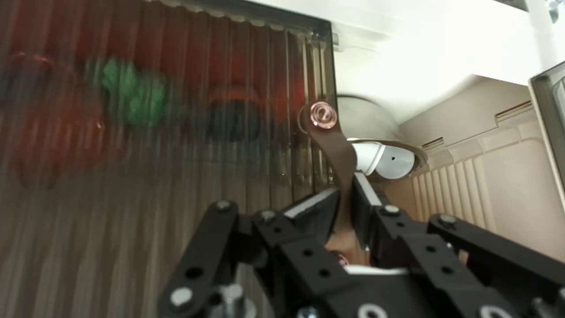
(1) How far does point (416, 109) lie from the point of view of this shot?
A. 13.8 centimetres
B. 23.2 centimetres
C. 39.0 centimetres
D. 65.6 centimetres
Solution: C
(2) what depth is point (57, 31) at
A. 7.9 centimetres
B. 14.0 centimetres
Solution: B
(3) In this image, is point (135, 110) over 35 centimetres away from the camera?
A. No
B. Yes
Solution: A
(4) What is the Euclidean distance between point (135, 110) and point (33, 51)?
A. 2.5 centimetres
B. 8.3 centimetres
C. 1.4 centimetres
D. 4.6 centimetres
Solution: D
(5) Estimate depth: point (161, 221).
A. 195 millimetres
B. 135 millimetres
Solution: B
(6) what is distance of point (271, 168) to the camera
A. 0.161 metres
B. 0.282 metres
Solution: A
